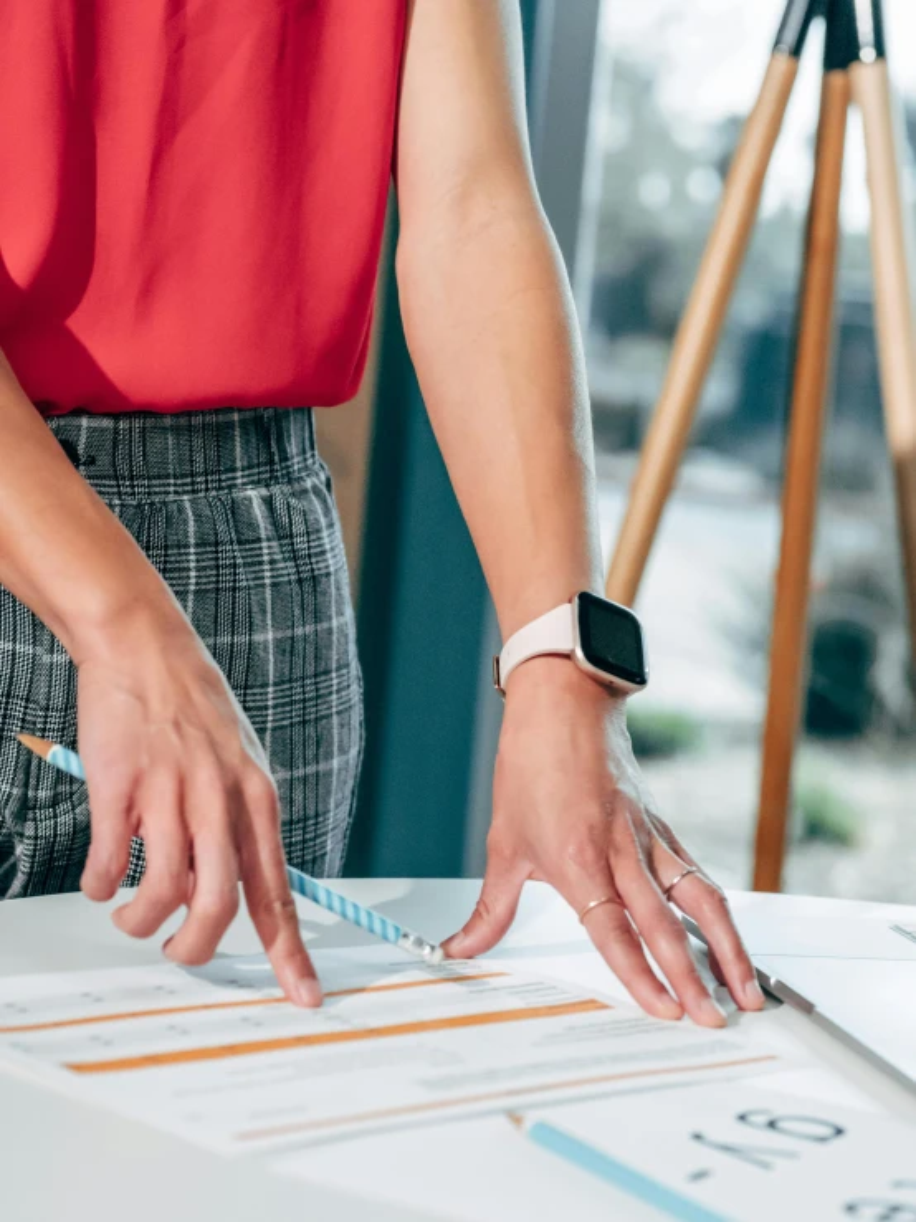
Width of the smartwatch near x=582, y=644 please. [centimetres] About 3.5 centimetres.
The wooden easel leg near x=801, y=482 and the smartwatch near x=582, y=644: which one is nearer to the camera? The smartwatch.
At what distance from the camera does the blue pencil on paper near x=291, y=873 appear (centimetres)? About 84.1 centimetres.
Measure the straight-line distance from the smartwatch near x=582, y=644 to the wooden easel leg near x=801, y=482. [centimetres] About 77.5 centimetres.
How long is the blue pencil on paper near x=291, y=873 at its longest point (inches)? About 7.2 inches.
